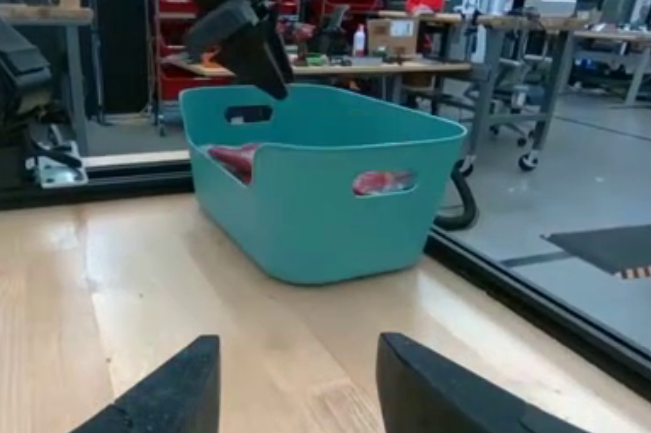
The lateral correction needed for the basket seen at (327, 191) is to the right.
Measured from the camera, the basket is 397 mm away.
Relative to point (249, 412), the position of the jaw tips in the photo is higher.
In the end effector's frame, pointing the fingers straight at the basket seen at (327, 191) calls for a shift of 48 mm to the right and 37 mm down.
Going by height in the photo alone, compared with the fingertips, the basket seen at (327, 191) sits higher.
